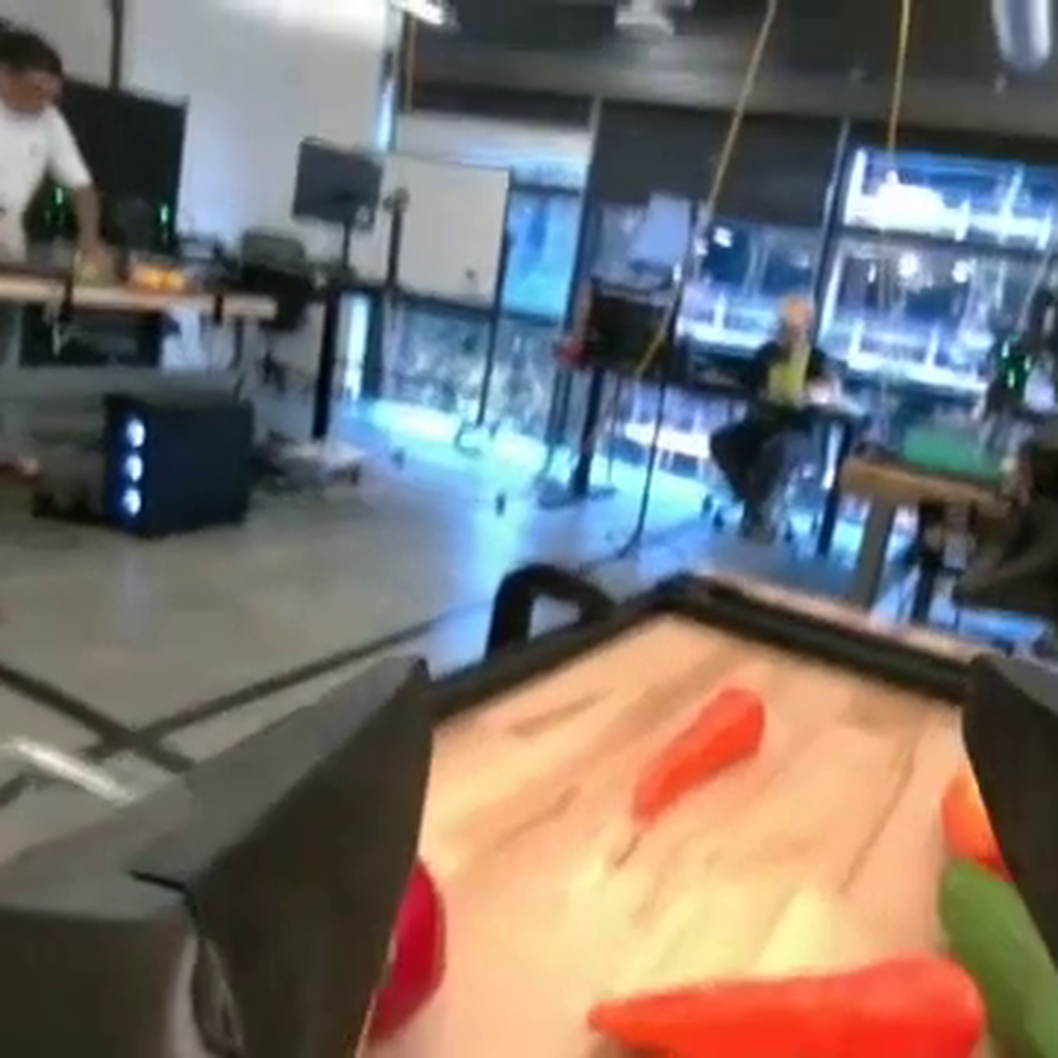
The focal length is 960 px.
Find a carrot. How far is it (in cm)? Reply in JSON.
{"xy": [900, 1009], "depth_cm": 34.2}
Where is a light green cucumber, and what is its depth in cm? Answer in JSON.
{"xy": [997, 944], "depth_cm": 38.7}
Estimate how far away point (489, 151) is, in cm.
520.2
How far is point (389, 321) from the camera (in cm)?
537.8
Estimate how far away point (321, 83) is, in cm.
500.0
